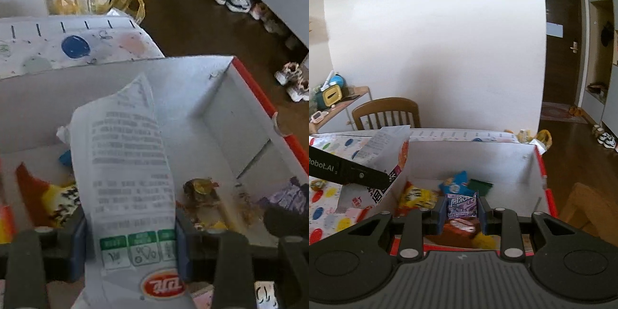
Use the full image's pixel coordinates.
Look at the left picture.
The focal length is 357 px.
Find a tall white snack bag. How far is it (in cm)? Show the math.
Location: (128, 160)
Edge pixels: (81, 205), (175, 191)
Apparent span = sqrt((175 - 81)^2 + (205 - 191)^2) = 95 px
Real span: about 3.8 cm
Depth = focal length * real span / apparent span = 357 * 3.8 / 95 = 14.3 cm
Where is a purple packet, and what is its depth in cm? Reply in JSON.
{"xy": [285, 196], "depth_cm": 20.2}
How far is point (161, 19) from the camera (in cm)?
194.9
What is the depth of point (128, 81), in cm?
35.2
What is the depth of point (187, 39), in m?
1.882
